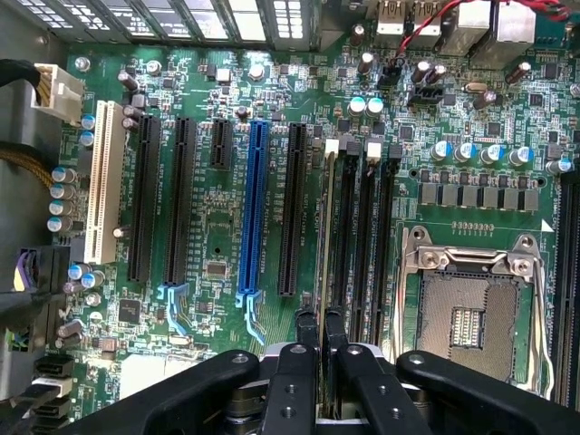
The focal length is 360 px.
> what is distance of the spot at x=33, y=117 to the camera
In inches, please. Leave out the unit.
7
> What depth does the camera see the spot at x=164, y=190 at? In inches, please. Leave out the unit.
8
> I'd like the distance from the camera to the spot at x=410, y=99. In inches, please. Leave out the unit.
7
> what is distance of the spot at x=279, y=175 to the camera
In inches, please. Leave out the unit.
8
